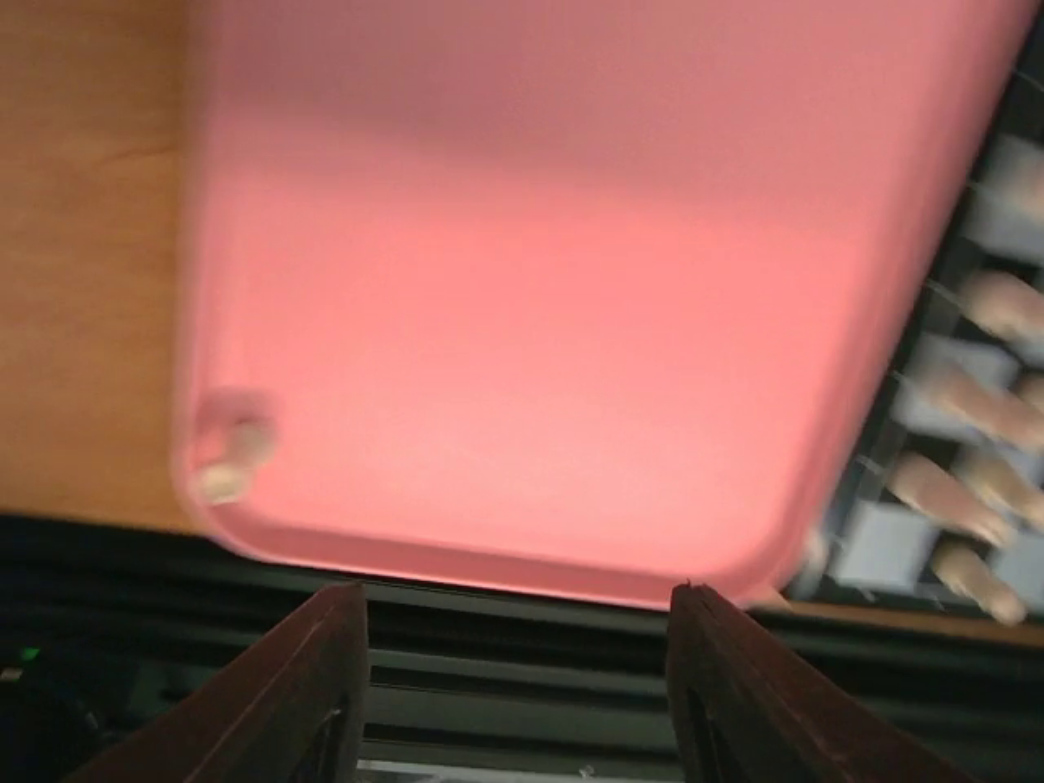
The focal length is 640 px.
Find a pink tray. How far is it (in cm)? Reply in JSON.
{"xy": [552, 276], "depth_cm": 20.4}
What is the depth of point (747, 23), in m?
0.186
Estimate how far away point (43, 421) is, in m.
0.202
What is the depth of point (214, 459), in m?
0.206
